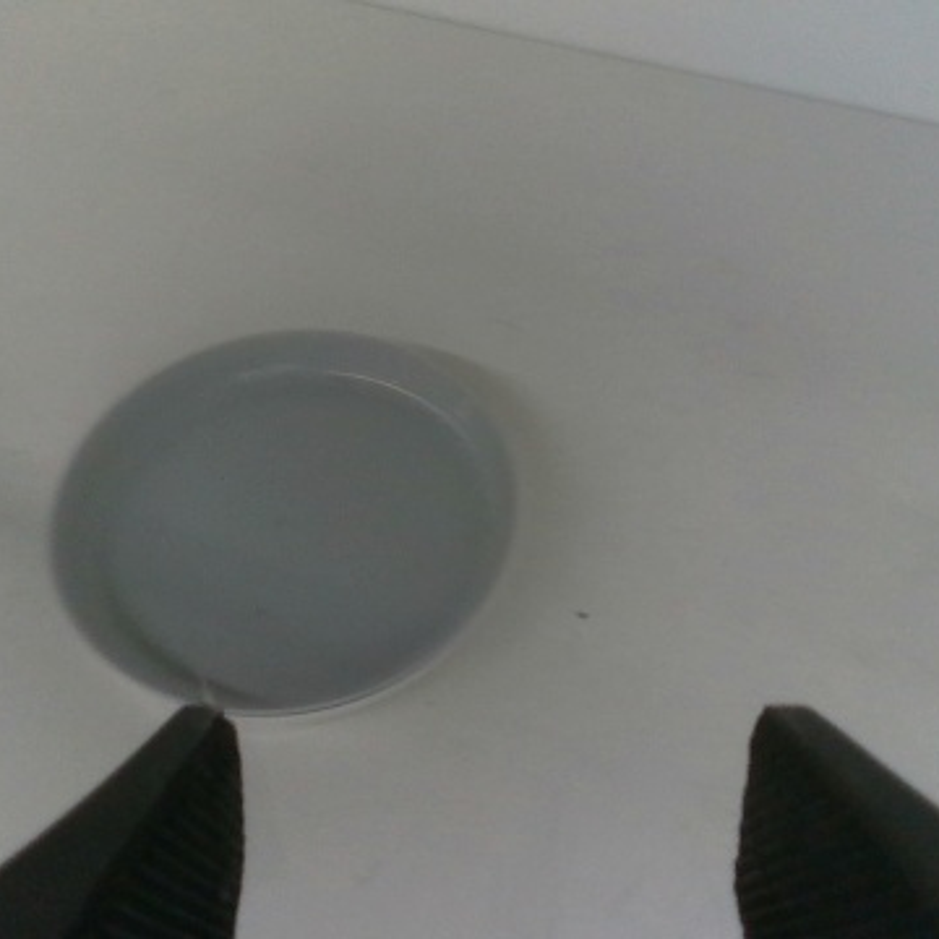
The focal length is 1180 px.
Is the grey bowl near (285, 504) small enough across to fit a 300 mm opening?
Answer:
Yes.
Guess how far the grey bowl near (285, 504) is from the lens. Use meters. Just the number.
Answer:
0.484
